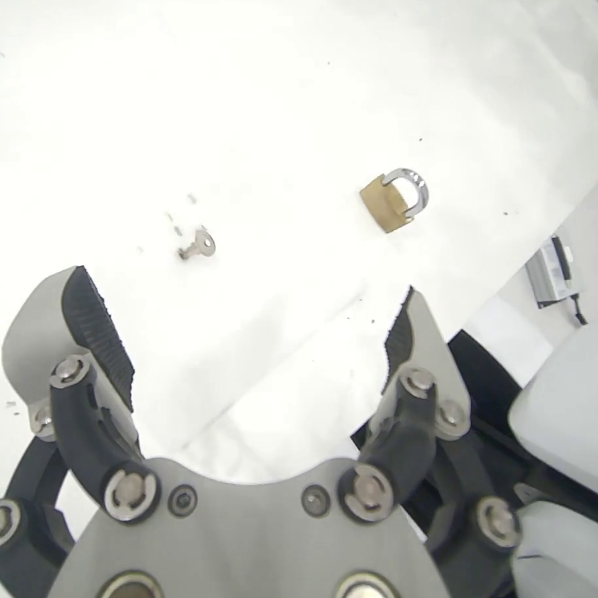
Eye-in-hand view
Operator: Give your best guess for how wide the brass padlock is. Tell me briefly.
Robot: About 4.9 centimeters, judging by the image.
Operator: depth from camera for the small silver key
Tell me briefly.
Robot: 24.6 centimeters, roughly.
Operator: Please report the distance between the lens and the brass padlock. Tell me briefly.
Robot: 25.4 centimeters from the camera.
